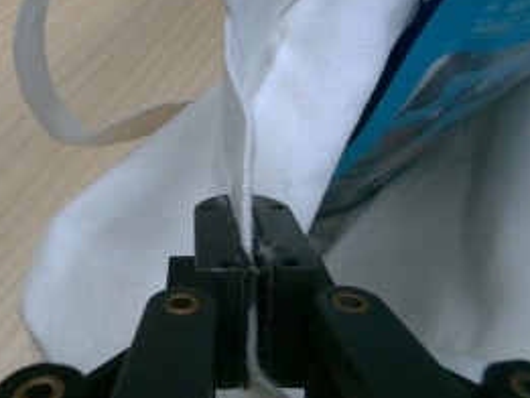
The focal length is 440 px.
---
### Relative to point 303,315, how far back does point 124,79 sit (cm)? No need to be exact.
Around 19 cm

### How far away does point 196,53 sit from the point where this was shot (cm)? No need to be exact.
Around 29 cm

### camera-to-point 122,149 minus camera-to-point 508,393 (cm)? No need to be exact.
Around 19 cm

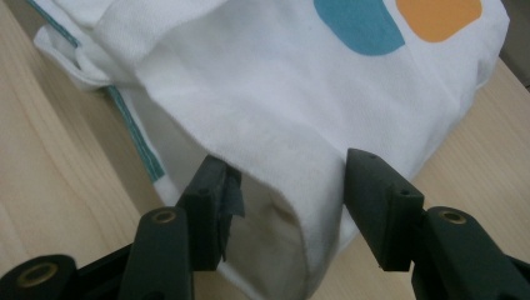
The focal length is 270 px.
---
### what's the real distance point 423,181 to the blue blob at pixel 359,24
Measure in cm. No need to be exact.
Around 13 cm

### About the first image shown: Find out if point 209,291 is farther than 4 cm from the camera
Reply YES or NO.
YES

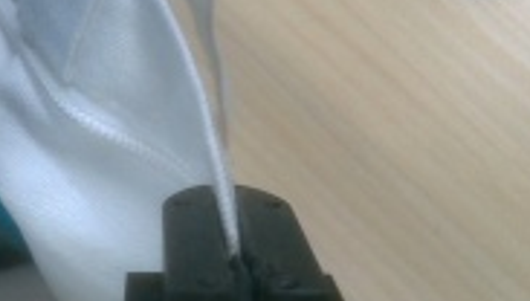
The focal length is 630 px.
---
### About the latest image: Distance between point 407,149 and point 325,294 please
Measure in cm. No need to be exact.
Around 27 cm

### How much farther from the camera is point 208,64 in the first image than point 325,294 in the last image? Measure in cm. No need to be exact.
21 cm

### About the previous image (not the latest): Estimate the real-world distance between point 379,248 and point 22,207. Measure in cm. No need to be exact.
Around 13 cm

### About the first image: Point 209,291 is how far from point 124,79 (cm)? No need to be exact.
Around 22 cm

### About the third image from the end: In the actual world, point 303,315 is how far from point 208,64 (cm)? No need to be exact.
Around 24 cm

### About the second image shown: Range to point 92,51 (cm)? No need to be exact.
Around 12 cm

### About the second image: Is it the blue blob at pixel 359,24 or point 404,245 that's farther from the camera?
The blue blob at pixel 359,24

